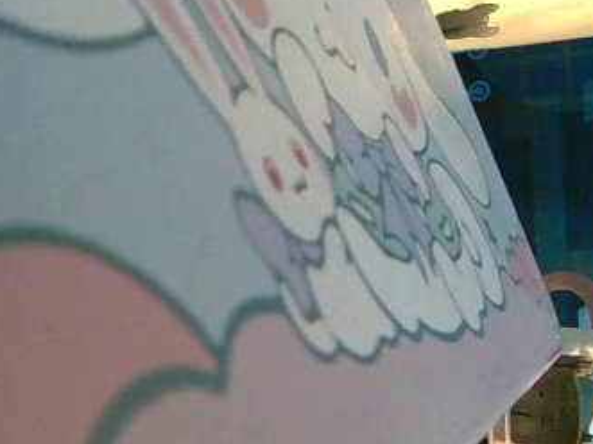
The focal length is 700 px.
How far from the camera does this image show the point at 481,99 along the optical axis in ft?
2.126

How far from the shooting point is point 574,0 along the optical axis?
0.407 metres

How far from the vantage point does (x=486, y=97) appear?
64.7cm

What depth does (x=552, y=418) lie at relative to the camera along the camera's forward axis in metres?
0.175

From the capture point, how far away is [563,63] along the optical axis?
633 mm

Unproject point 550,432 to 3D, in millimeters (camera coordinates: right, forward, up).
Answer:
(61, 176, -51)

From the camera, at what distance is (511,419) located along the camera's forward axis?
0.587 ft

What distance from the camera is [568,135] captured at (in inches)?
24.85

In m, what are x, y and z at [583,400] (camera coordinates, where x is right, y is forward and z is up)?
(0.067, 0.174, -0.043)

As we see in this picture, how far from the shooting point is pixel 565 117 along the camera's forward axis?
0.632 metres

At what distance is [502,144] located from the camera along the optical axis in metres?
0.644

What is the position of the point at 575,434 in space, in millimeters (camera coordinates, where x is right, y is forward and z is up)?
(66, 173, -51)
